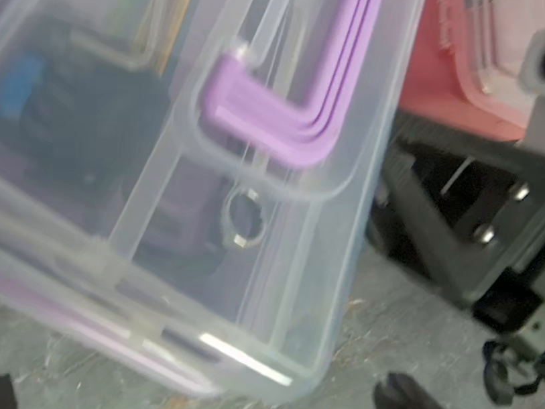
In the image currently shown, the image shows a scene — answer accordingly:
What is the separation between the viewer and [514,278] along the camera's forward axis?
0.192 meters

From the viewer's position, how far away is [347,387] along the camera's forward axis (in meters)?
0.342

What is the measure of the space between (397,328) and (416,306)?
0.096 ft

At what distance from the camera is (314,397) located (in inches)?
12.61

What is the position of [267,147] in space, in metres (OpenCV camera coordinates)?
(-0.003, -0.019, 0.158)

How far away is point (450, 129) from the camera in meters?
0.194

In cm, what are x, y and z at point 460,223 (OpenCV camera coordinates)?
(6.8, 0.5, 18.9)

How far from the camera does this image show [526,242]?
18.7 centimetres

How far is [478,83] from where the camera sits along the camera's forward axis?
338 millimetres

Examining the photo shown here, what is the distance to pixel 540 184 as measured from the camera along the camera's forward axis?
0.187 m

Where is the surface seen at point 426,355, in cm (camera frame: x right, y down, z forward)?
(11.5, 10.8, 40.3)

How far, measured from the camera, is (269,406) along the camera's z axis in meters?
0.295

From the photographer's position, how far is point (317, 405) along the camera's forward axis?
32.2 centimetres
